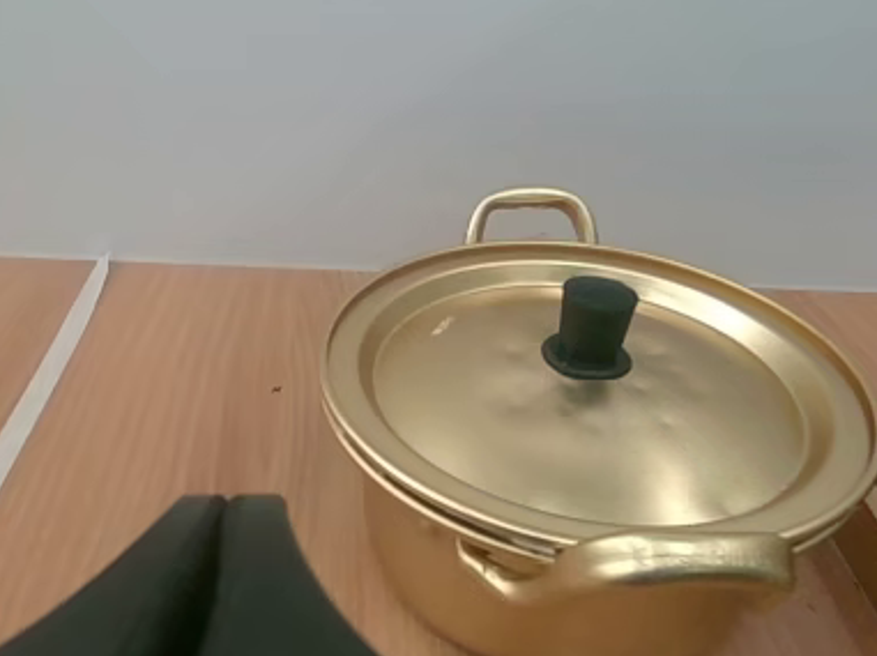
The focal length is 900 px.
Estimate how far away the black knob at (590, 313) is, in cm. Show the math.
Physical size ≈ 3.1 cm
Endpoints: (582, 377), (596, 277)
Size in the image = sqrt((596 - 582)^2 + (377 - 277)^2) = 101 px
Distance from the camera = focal length * physical size / size in the image = 900 * 3.1 / 101 = 27.6 cm
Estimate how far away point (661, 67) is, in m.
0.437
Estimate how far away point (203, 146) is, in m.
0.470
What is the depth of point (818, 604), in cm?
30.1
